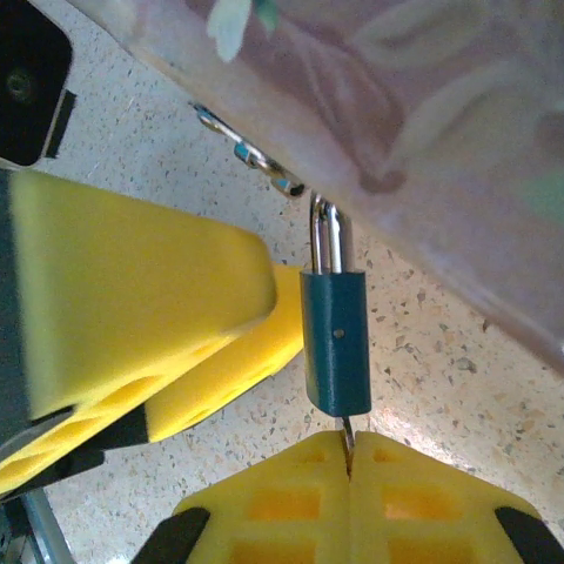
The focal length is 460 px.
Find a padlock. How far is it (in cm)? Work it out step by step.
Pixel: (336, 342)
Opposite edges: (304, 319), (366, 316)
Apparent span = sqrt((366 - 304)^2 + (319 - 316)^2) = 62 px
Physical span: about 1.1 cm
Distance from the camera = focal length * physical span / apparent span = 460 * 1.1 / 62 = 8.2 cm
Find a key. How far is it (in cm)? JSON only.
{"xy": [347, 432], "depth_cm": 8.6}
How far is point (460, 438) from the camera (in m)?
0.120
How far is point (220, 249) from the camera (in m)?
0.075
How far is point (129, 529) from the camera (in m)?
0.222
